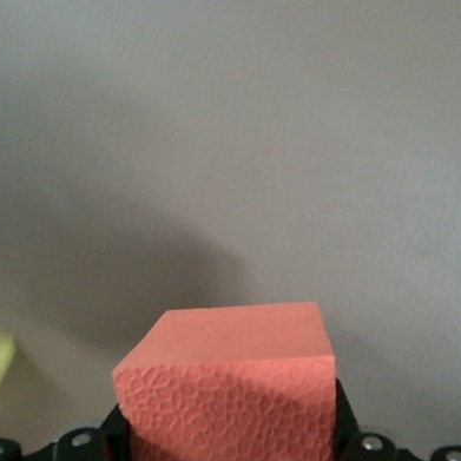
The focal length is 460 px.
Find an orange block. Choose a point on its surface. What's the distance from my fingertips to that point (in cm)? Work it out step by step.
Where the fingertips would meet: pixel (239, 413), depth ≈ 16.4 cm
Orange block: pixel (225, 389), depth ≈ 11.8 cm
Ahead = object depth − fingertip depth = 11.8 − 16.4 = -4.6 cm
Right of the fingertips ≈ -0.1 cm
Down from the fingertips ≈ -2.4 cm
Distance = √(ahead² + right² + down²) = √((-4.6)² + (-0.1)² + (-2.4)²) = 5.2 cm
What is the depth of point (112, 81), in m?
0.226
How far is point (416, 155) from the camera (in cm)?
24.3
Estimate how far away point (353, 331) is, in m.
0.257
